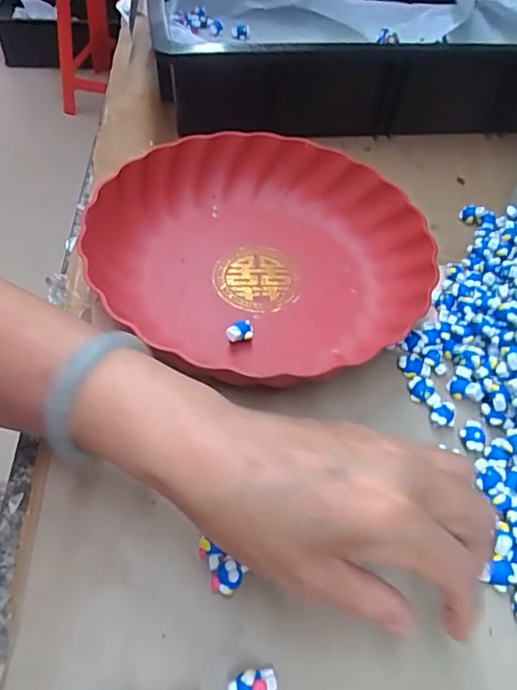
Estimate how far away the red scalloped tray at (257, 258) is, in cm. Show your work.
Opposite edges: (77, 249), (436, 249)
True span ≈ 27.5 cm
Apparent span = 436 − 77 = 359 px
Focal length ≈ 530 px
Depth = focal length × true span ÷ apparent span = 530 × 27.5 ÷ 359 = 40.6 cm
